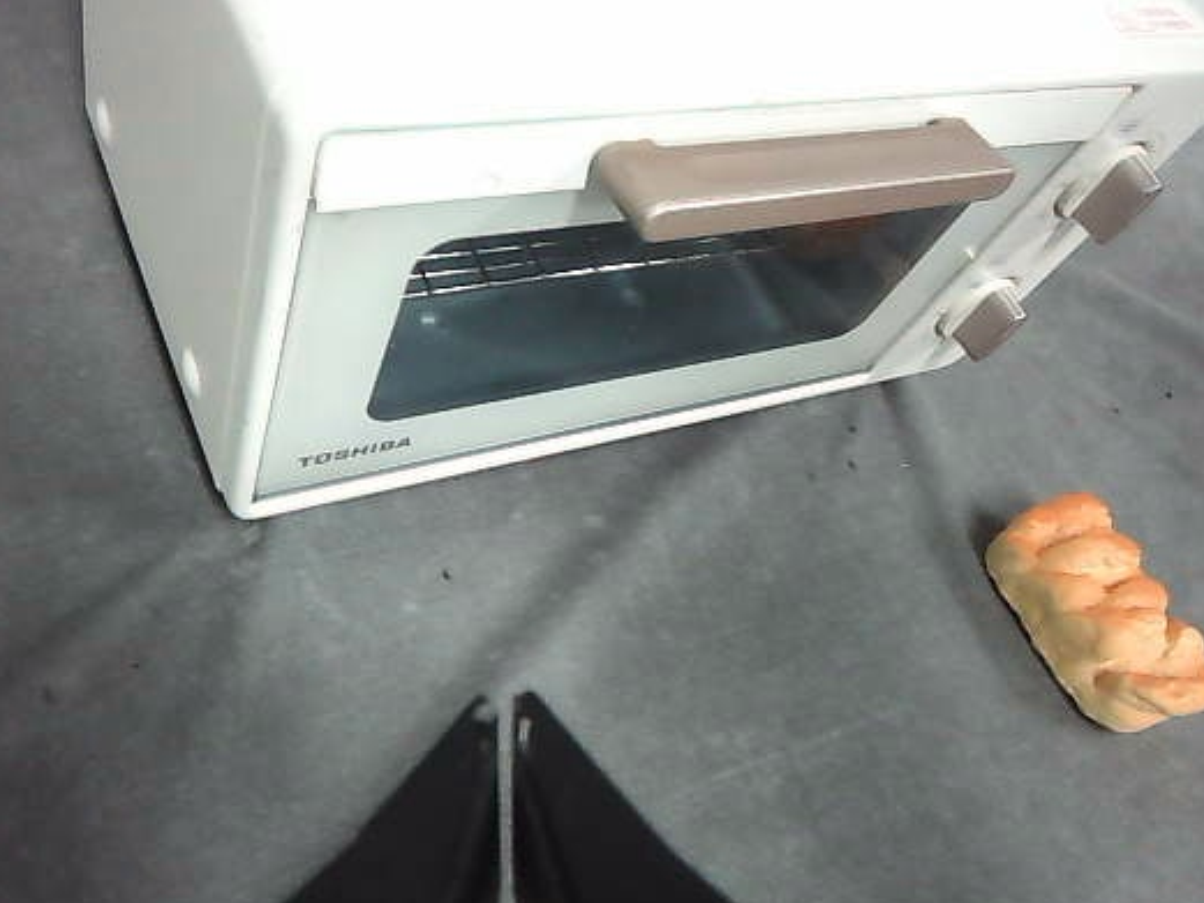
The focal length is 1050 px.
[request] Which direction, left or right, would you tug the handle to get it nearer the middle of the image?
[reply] Left
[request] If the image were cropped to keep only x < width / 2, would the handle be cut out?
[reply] Yes
